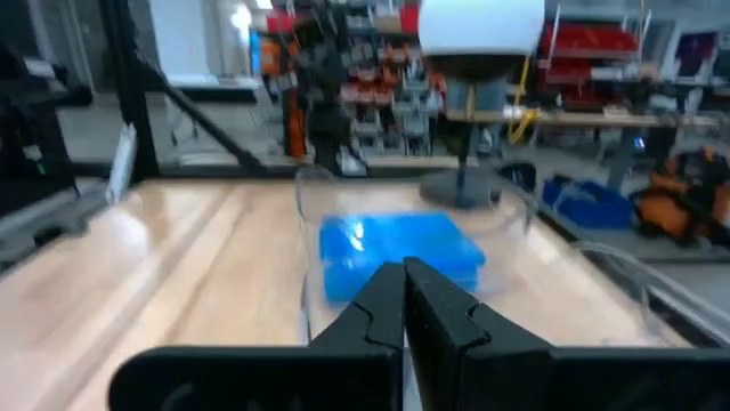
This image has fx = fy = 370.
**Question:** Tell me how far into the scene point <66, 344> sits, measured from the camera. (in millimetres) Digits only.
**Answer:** 330

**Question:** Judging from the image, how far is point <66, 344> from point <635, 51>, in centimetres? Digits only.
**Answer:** 518.7

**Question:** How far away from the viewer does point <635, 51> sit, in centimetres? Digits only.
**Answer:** 400.5

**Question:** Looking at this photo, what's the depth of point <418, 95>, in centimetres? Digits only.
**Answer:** 220.4

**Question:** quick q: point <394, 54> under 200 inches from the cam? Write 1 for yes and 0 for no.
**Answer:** 1

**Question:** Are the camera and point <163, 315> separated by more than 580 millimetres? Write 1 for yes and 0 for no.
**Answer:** 0

